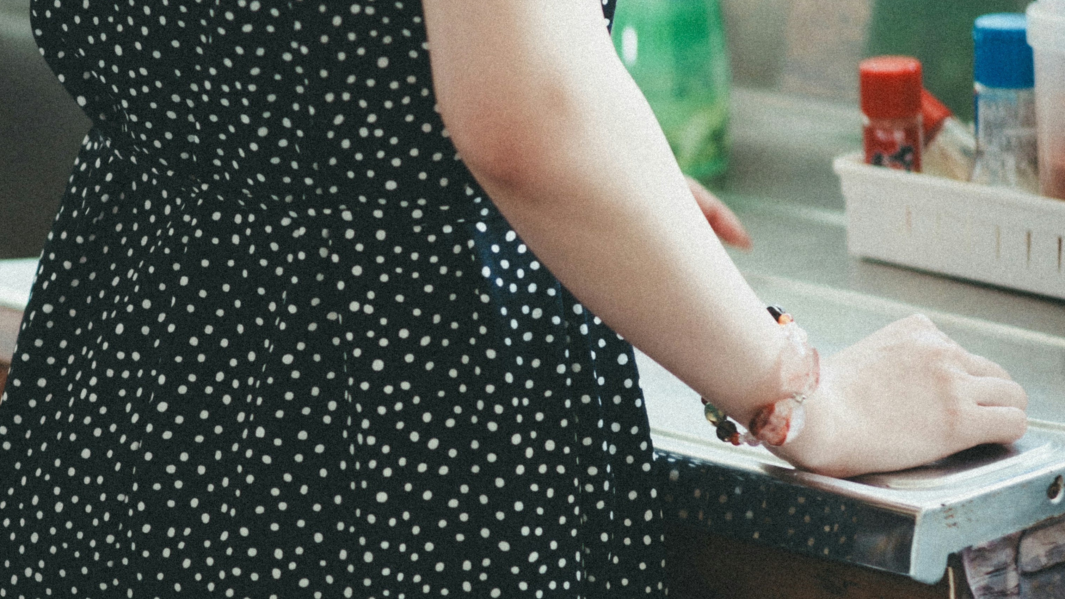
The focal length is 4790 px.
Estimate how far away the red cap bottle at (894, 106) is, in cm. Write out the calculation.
Edges: (892, 55), (892, 168)
True size ≈ 6.2 cm
Apparent size = 168 − 55 = 113 px
Distance = focal length × true size ÷ apparent size = 4790 × 6.2 ÷ 113 = 262.8 cm
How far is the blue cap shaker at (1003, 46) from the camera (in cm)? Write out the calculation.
Edges: (1003, 12), (1003, 89)
True size ≈ 4.1 cm
Apparent size = 89 − 12 = 77 px
Distance = focal length × true size ÷ apparent size = 4790 × 4.1 ÷ 77 = 255.1 cm
